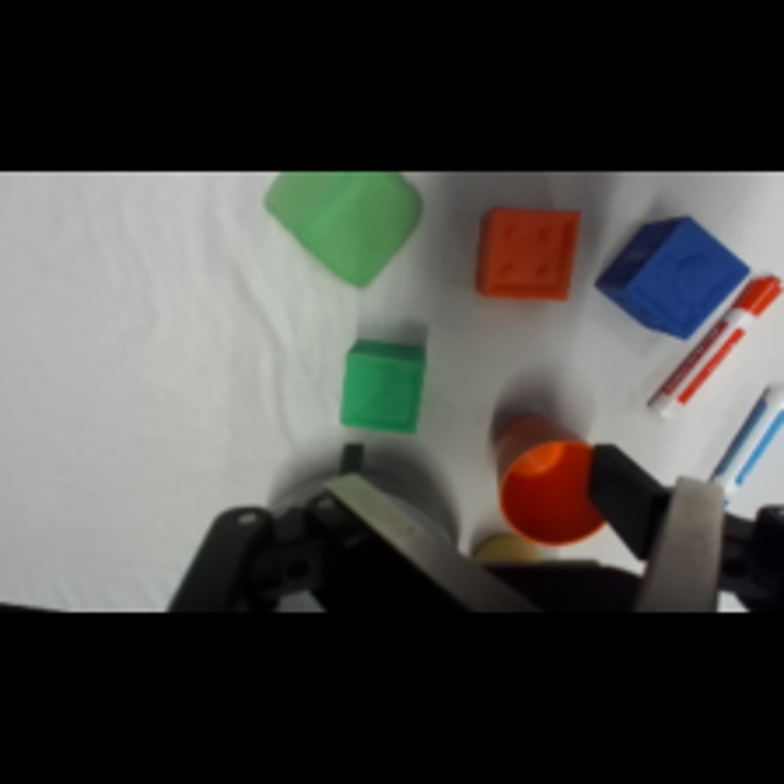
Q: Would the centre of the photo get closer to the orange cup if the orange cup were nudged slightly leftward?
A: Yes.
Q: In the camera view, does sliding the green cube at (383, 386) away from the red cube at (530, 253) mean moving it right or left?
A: Left.
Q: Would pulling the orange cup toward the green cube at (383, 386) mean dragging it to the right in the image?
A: No.
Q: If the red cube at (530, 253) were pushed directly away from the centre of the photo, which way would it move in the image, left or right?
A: Right.
